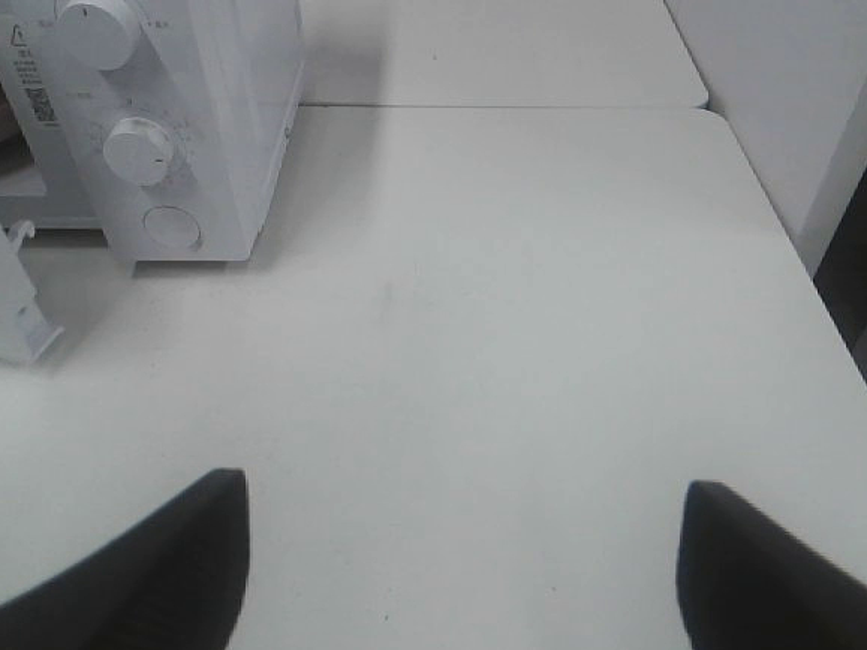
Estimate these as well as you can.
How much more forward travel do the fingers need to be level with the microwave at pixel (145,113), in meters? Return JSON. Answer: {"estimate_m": 0.356}
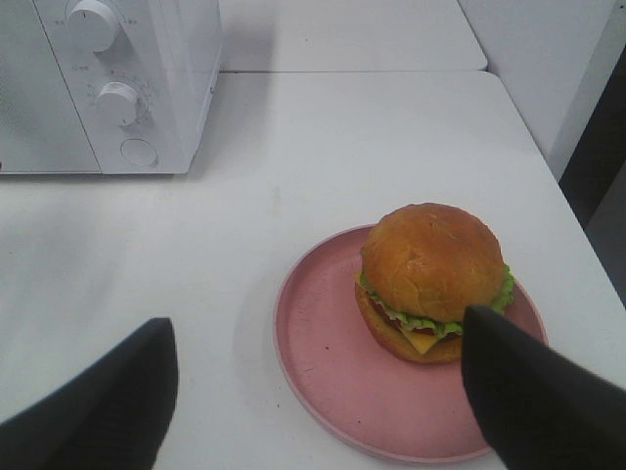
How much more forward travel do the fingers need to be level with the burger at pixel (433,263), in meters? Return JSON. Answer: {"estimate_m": 0.204}
